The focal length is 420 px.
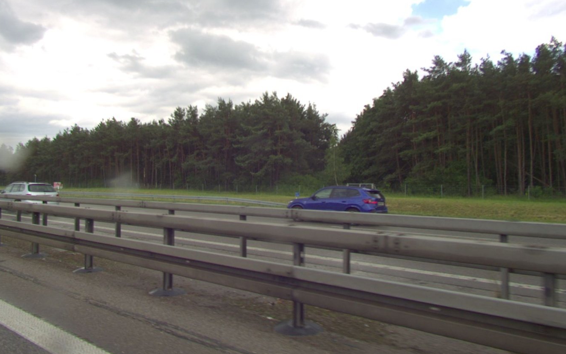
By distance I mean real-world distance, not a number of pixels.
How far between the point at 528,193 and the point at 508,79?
11878 mm

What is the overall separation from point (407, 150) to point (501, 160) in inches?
432

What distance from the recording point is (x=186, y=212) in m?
8.28

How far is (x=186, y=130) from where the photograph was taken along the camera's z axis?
66.8 meters

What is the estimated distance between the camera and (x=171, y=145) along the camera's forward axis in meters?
69.9

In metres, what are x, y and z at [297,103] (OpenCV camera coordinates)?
(2.46, -12.63, 75.26)

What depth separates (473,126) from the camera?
43651mm

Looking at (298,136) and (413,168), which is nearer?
(413,168)

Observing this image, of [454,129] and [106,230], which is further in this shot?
[454,129]

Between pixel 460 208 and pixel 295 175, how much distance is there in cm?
5286

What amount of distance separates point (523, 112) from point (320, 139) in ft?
113

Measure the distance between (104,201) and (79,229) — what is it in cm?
387

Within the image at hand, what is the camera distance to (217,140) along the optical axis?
2401 inches

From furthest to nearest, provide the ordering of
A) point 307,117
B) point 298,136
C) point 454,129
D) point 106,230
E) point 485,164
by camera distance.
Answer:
point 307,117 → point 298,136 → point 485,164 → point 454,129 → point 106,230

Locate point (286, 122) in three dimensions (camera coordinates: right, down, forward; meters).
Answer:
(0.38, -7.67, 61.12)

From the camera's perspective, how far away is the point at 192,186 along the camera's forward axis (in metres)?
71.5

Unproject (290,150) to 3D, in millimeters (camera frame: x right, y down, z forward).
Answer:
(902, -3504, 58268)

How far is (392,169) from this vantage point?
5968 cm

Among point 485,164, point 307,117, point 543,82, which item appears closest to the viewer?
point 543,82

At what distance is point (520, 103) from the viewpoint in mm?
41624

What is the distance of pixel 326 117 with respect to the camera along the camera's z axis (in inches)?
2818

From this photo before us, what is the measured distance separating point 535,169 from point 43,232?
174 ft

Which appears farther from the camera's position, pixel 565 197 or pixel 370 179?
pixel 370 179
